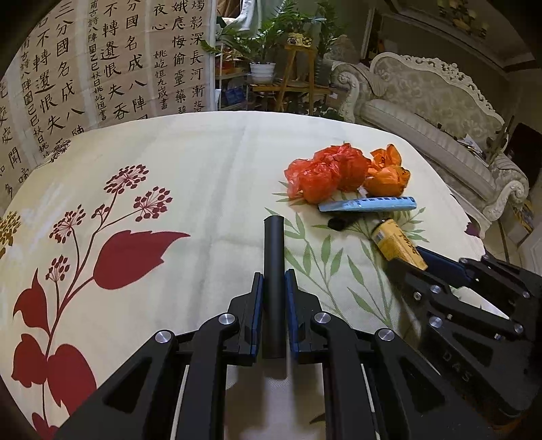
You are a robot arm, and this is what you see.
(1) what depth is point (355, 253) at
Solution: approx. 15.1 cm
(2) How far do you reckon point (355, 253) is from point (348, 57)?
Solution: approx. 388.8 cm
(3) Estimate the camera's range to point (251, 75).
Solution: approx. 100.3 cm
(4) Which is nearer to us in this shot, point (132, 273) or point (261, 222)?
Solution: point (132, 273)
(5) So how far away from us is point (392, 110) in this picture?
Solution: approx. 118.3 cm
